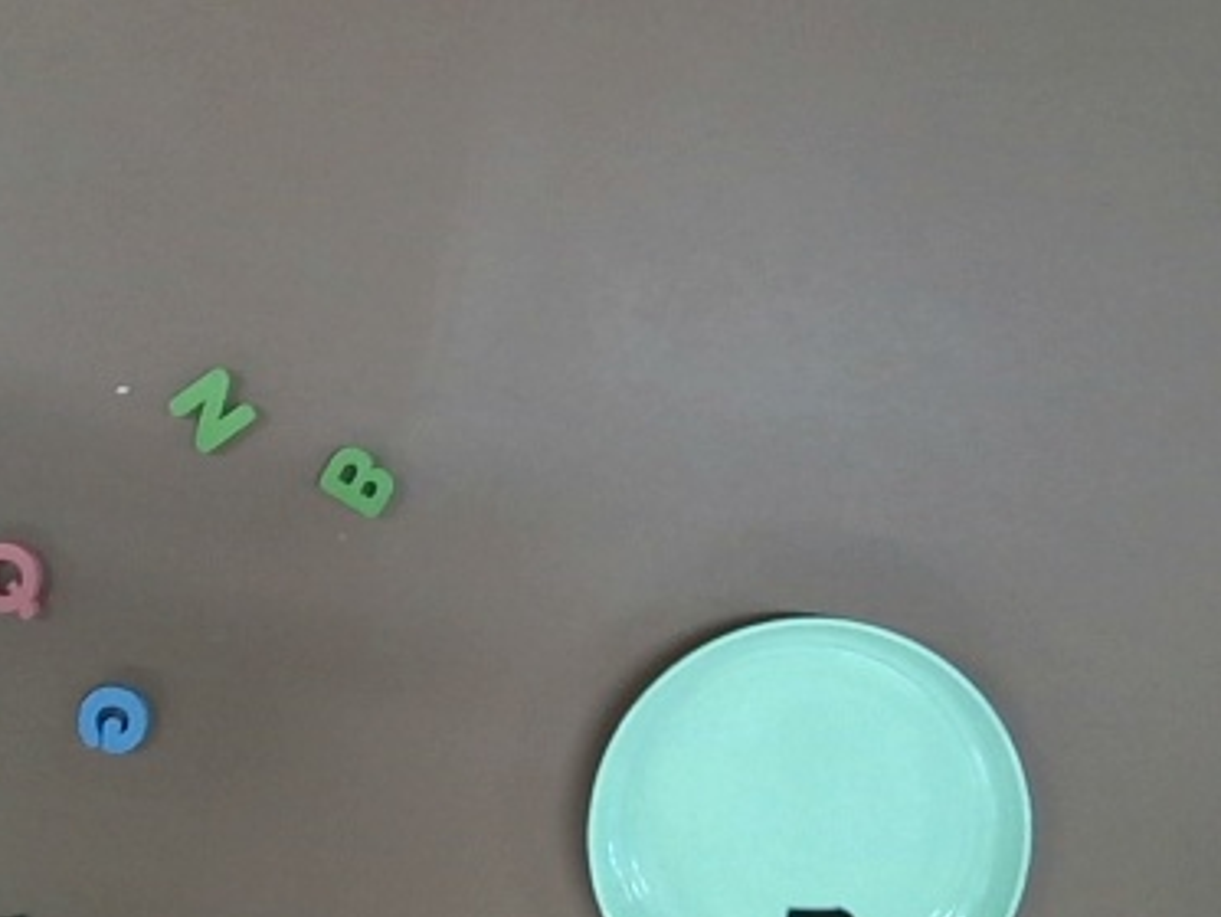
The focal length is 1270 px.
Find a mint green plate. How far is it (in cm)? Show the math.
Location: (810, 764)
Endpoints: (590, 869), (1027, 784)
Apparent span = √((1027 − 590)² + (869 − 784)²) = 445 px
Real span ≈ 19.8 cm
Depth = focal length × real span ÷ apparent span = 1270 × 19.8 ÷ 445 = 56.5 cm
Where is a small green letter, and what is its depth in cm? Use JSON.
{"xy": [351, 476], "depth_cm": 58.2}
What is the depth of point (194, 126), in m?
0.576
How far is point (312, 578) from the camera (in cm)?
58.6
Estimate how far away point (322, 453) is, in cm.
58.3
